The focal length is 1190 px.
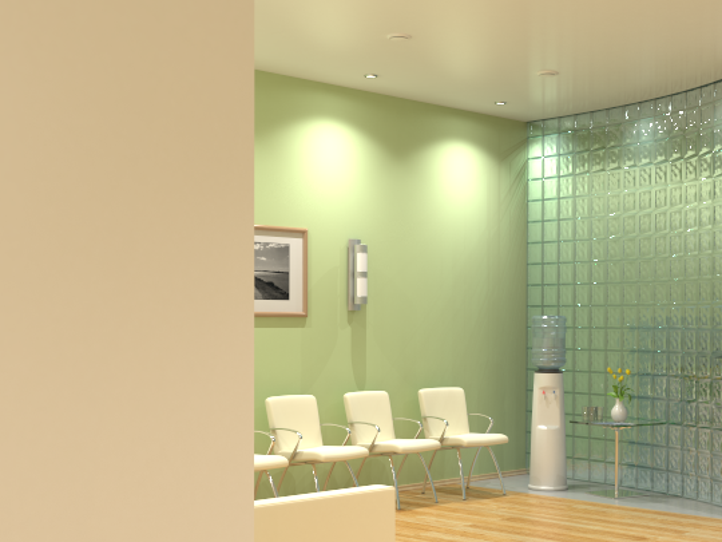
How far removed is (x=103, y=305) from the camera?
12.1ft

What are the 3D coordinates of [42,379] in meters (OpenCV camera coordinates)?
(-0.92, 0.32, 3.56)

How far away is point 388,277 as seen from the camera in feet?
33.0

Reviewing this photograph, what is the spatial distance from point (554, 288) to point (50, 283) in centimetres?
784

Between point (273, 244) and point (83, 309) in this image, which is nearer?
point (83, 309)

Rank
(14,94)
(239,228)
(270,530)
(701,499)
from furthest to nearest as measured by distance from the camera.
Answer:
(701,499)
(270,530)
(239,228)
(14,94)

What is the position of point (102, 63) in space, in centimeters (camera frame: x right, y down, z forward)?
(-77, -62, 372)

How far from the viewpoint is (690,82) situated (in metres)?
9.27

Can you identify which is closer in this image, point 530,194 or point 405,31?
point 405,31

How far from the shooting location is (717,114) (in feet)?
30.2

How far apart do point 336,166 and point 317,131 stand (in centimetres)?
32

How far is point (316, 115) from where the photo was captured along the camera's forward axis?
9.59 meters

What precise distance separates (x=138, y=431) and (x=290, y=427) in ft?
17.5

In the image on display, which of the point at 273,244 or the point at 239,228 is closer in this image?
the point at 239,228

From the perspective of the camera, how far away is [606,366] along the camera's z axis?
10.4 m

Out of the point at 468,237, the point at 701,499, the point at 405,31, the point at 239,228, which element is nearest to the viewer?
the point at 239,228

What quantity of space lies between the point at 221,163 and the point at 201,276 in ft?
1.24

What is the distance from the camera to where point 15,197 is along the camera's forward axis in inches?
139

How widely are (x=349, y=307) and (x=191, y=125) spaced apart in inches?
231

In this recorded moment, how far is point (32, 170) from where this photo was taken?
3564mm

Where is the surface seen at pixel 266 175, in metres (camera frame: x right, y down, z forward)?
(-0.71, -0.72, 9.24)

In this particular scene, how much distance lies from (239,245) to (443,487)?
6625mm

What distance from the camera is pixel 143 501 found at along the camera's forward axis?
376cm
